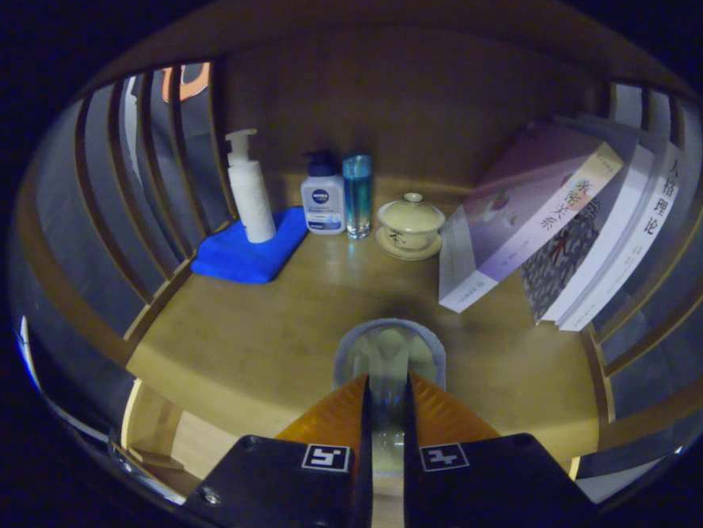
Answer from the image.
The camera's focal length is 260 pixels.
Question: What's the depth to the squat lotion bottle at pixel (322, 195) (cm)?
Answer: Roughly 32.9 centimetres.

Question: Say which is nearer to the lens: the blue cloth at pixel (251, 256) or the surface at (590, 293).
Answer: The surface at (590, 293).

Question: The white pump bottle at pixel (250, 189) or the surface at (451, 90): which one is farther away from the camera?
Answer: The white pump bottle at pixel (250, 189).

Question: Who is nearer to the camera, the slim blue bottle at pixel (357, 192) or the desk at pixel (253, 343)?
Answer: The desk.

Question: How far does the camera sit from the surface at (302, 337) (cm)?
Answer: Roughly 24.2 centimetres.

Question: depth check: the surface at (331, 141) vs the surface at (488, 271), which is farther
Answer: The surface at (331, 141).

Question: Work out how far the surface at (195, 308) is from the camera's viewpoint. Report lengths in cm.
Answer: Roughly 27.6 centimetres.

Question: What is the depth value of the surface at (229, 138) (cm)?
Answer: Roughly 25.3 centimetres.

